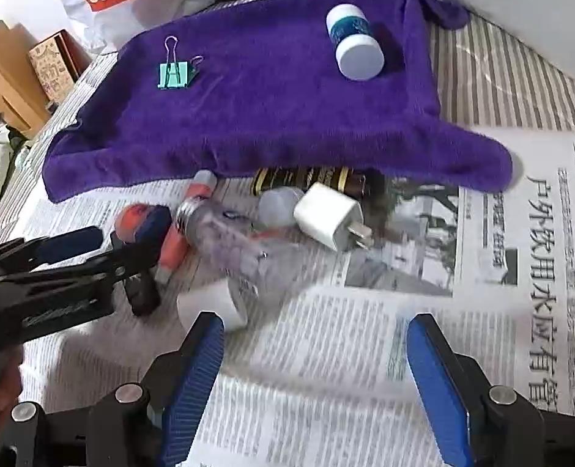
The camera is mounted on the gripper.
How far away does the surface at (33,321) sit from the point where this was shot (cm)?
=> That's 14.0 centimeters.
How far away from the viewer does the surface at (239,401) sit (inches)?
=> Its depth is about 7.1 inches.
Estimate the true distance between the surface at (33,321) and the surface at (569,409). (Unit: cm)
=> About 25.3 centimeters.
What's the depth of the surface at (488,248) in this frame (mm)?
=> The depth is 187 millimeters.
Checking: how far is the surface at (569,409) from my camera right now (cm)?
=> 12.6 centimeters from the camera.
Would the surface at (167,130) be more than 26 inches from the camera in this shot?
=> no
